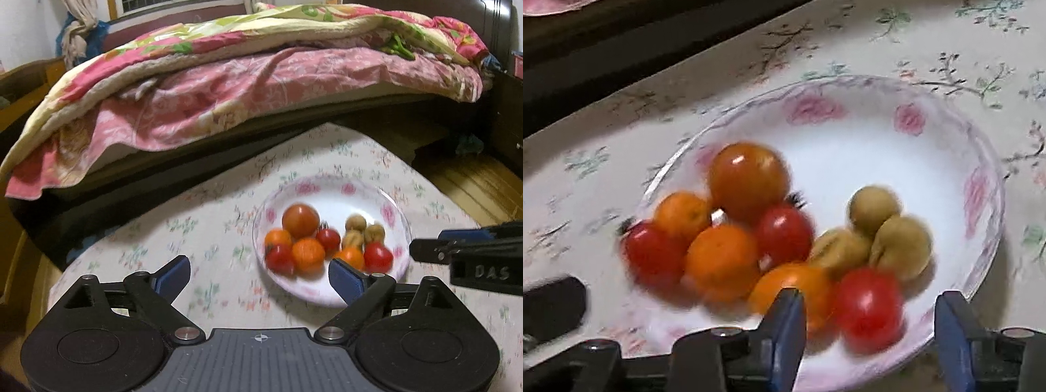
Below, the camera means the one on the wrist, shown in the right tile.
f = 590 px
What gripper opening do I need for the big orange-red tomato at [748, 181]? ~4.1 centimetres
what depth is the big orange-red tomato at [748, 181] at ~28.0 centimetres
